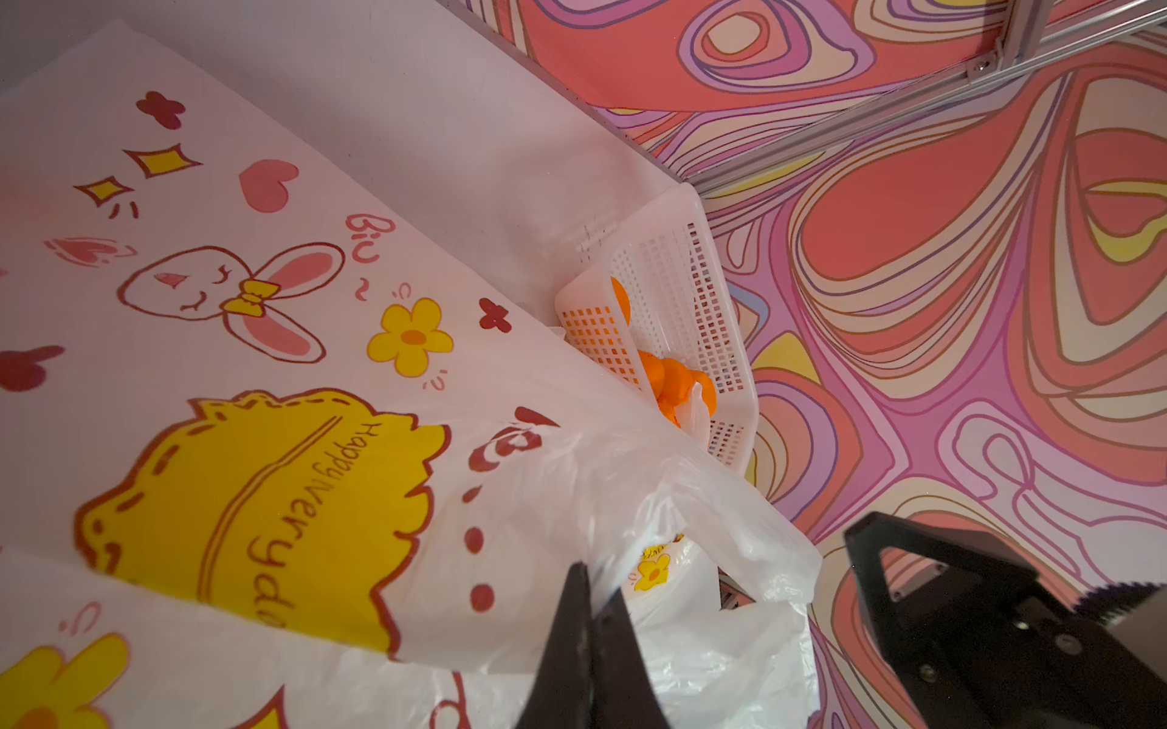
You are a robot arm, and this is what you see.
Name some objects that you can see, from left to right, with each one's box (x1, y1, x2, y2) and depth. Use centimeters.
- white plastic basket: [555, 184, 759, 474], 59.9 cm
- orange fruit: [639, 351, 664, 398], 46.1 cm
- orange fruit: [658, 358, 695, 408], 50.6 cm

